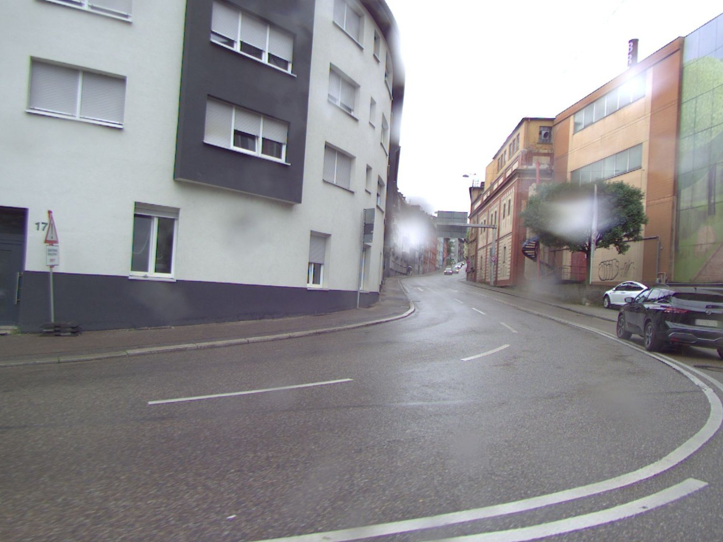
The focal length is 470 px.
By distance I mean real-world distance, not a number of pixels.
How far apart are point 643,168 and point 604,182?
473 cm

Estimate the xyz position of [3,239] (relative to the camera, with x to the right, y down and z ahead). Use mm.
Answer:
(-9174, -764, 11582)

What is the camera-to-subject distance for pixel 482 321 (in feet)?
52.2

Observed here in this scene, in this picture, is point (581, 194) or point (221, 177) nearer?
point (221, 177)

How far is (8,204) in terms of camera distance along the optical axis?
11443 mm

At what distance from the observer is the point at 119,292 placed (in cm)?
1242

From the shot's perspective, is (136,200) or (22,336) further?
(136,200)

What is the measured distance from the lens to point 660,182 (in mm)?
33589

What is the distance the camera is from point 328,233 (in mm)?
17827

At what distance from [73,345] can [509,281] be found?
4322 centimetres

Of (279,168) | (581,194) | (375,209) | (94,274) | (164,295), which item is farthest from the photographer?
(581,194)

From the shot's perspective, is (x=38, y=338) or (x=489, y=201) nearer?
(x=38, y=338)

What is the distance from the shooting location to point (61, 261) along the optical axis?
11.8 m

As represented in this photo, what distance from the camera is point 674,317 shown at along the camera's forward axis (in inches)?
437

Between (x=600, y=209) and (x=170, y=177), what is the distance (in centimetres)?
2697

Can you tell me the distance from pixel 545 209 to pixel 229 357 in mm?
25077

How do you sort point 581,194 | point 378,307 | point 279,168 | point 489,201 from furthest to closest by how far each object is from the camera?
point 489,201, point 581,194, point 378,307, point 279,168

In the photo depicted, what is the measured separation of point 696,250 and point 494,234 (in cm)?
2583

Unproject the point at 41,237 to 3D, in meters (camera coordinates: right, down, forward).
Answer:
(-7.52, -0.76, 10.68)

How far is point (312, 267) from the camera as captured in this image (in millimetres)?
17948

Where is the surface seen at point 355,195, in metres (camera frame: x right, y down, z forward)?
(-0.28, -2.98, 19.45)

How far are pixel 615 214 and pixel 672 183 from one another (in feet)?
19.8

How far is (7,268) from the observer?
38.3ft
